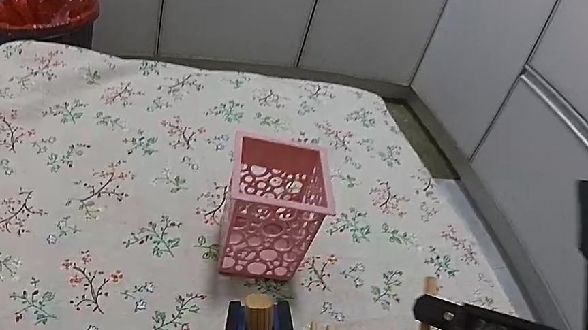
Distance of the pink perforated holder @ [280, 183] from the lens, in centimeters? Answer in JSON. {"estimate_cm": 36.3}
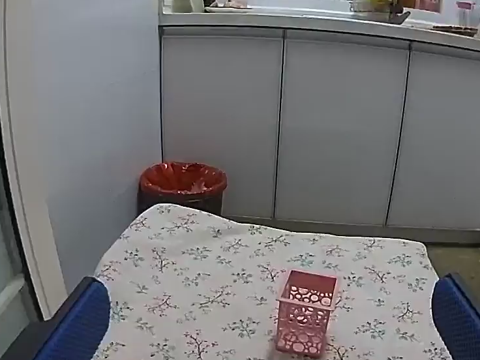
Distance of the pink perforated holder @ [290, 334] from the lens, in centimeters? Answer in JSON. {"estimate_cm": 51.3}
